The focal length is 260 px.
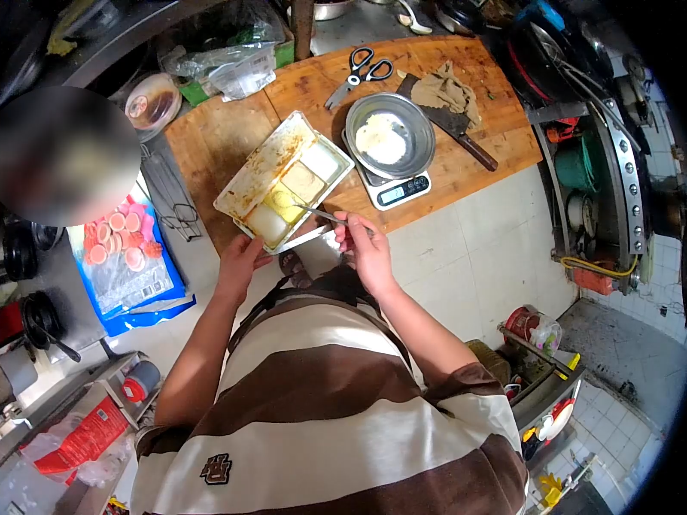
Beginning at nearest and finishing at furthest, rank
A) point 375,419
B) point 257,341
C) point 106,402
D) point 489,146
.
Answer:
point 375,419, point 257,341, point 489,146, point 106,402

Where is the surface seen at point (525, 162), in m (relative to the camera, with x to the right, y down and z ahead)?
(0.501, -0.256, 0.552)

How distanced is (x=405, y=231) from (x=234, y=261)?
3.476 ft

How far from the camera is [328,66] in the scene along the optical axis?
0.454 m

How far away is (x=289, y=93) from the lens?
0.447 m

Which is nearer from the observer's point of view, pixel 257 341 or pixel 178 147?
pixel 257 341

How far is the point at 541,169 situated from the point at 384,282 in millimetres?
1793

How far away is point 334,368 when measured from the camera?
27.9 centimetres

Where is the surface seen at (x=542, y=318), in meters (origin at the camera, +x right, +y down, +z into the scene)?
(1.218, 0.334, 1.217)

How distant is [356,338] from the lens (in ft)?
1.067

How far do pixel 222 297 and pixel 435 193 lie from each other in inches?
17.83

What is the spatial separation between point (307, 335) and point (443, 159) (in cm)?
45.7

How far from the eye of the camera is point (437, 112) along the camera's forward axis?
1.622 feet

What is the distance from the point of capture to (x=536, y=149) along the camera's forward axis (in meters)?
0.553

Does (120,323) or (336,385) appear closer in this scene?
(336,385)

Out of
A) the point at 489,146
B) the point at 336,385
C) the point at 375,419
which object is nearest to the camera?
the point at 375,419

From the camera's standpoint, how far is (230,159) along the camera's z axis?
1.478 feet

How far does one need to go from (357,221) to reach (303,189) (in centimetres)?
13.8

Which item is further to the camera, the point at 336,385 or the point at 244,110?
the point at 244,110

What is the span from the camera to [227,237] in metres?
0.468

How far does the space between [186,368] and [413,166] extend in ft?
1.620

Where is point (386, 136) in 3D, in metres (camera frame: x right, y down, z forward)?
(0.089, -0.231, 0.465)

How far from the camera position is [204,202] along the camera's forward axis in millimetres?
451
